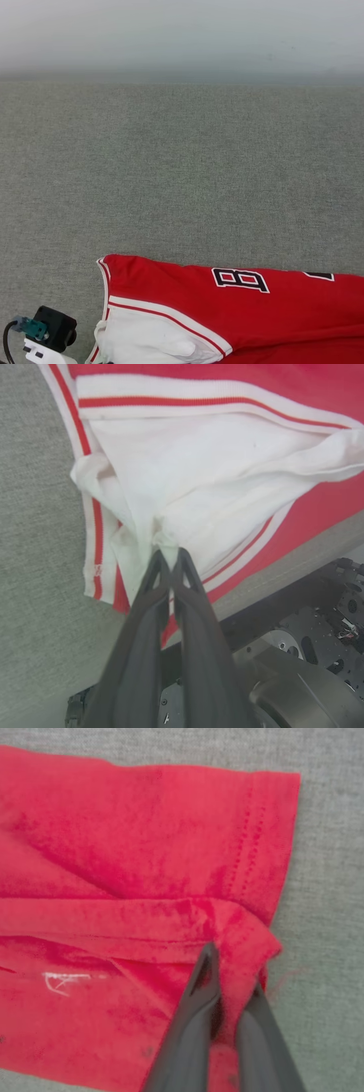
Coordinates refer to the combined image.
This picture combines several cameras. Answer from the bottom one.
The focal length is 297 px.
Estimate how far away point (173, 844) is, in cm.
10.9
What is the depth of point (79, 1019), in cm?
12.6
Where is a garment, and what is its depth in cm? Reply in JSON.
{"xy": [45, 869], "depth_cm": 11.5}
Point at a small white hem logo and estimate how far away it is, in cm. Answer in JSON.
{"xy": [59, 981], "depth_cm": 12.3}
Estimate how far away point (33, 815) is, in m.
0.113
